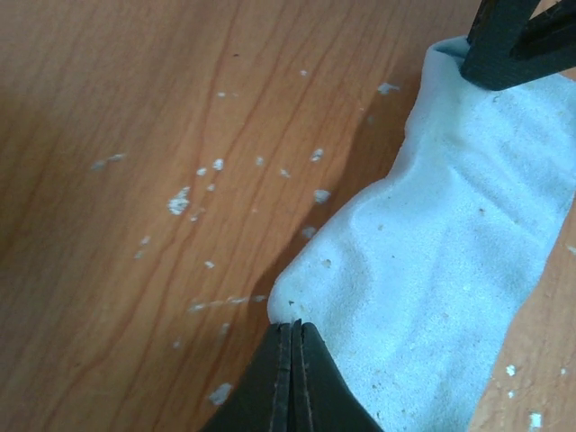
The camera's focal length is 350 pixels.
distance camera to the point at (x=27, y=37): 11.4 cm
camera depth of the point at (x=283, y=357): 7.4 cm
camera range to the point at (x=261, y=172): 11.1 cm
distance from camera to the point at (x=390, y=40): 12.5 cm
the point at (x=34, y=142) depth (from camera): 10.7 cm
